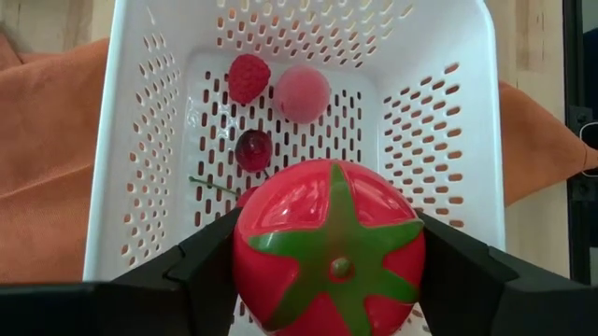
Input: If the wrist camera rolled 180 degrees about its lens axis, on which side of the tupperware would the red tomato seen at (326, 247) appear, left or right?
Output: left
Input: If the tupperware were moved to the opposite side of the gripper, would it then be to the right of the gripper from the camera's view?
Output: yes
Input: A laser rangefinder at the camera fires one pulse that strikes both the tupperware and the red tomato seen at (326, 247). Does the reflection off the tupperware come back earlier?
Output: no
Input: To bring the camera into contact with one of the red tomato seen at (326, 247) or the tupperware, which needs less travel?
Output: the red tomato
